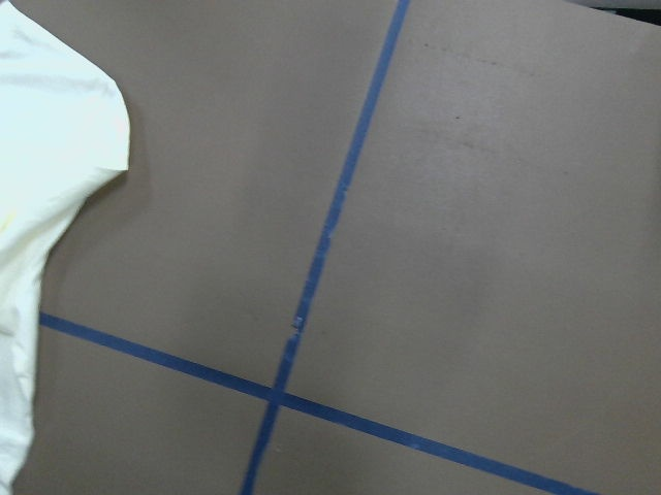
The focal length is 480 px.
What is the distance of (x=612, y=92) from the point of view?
0.410 metres

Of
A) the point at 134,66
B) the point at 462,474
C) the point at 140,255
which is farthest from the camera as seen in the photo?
the point at 134,66

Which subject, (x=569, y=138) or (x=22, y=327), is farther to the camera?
(x=569, y=138)

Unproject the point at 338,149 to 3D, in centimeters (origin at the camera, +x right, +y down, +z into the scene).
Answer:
(0.5, -8.3, 40.6)

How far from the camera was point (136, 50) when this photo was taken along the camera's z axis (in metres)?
0.428

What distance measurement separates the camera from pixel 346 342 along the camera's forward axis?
0.377 m

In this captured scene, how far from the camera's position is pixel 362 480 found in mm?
358

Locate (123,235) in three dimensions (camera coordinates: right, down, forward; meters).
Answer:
(-0.173, -0.009, 0.397)

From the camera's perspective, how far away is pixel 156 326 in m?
0.382

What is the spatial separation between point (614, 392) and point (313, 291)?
0.244 metres

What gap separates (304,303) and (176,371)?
0.113 meters

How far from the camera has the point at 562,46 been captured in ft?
1.374

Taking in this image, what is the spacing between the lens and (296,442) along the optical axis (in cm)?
36.3

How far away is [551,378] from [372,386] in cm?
13.8

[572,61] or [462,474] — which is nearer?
[462,474]

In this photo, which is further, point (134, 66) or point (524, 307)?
point (134, 66)

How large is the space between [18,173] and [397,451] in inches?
15.33

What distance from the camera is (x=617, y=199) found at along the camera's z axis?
1.289ft

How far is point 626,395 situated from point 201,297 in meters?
0.339

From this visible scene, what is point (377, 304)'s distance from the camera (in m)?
0.381

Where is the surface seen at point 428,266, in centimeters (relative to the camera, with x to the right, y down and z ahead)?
(7.8, 1.7, 38.6)

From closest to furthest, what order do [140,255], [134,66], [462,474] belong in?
[462,474] → [140,255] → [134,66]
